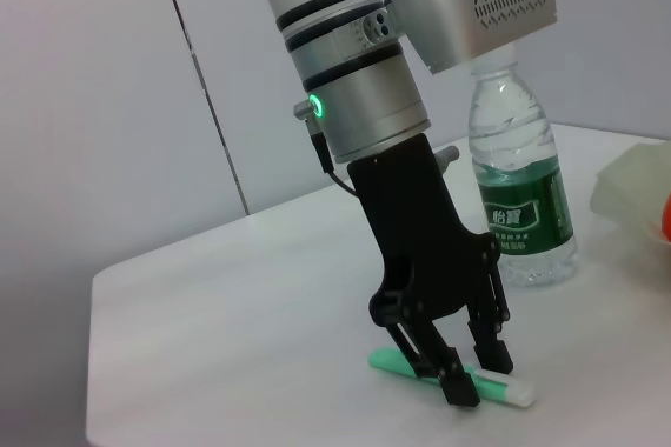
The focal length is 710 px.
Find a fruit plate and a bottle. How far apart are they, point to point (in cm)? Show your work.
Fruit plate: pixel (637, 182), depth ≈ 55.3 cm
Bottle: pixel (511, 140), depth ≈ 48.8 cm
Difference across the image ≈ 11.2 cm
Depth difference = 55.3 - 48.8 = 6.5 cm
Total distance = sqrt(difference across the image^2 + depth difference^2) = sqrt(11.2^2 + 6.5^2) = 12.9 cm
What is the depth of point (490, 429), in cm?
38.4
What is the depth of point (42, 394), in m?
0.873
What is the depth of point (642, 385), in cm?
38.7
